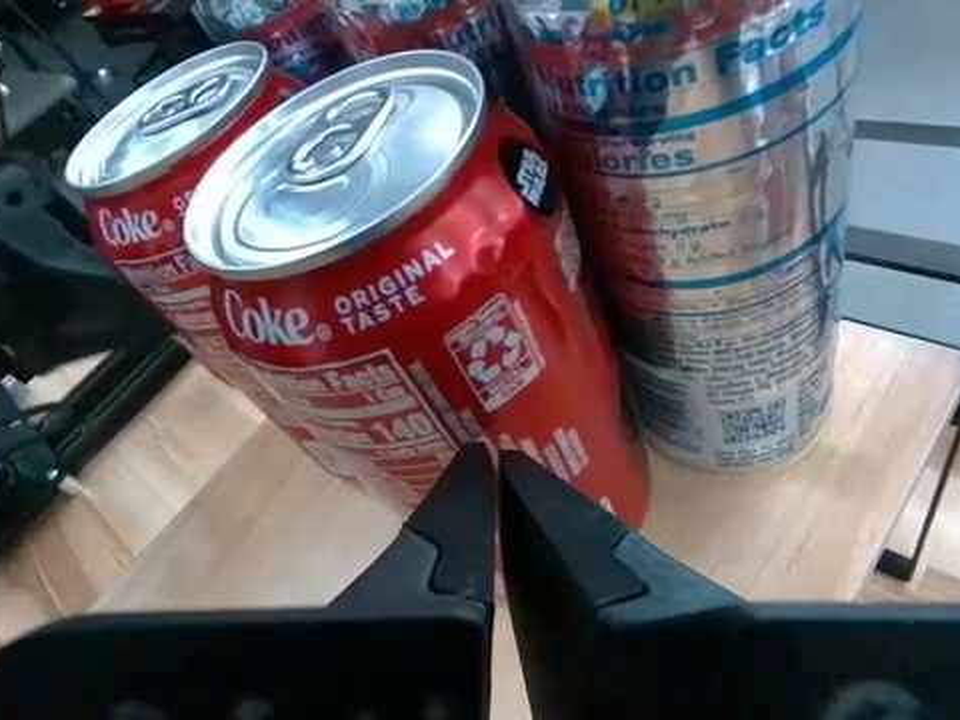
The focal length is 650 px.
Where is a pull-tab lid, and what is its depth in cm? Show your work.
Position in the image: (351, 157)
Opposite edges: (194, 255), (480, 76)
Size in the image = sqrt((480 - 194)^2 + (255 - 76)^2) = 337 px
Actual size ≈ 5.4 cm
Distance from the camera = focal length * actual size / size in the image = 650 * 5.4 / 337 = 10.4 cm
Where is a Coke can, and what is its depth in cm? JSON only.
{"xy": [307, 53], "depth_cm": 16.4}
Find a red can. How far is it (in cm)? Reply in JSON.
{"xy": [143, 157], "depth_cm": 14.2}
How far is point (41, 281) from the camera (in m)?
0.214
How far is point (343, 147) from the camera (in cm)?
10.7
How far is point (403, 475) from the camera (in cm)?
12.8
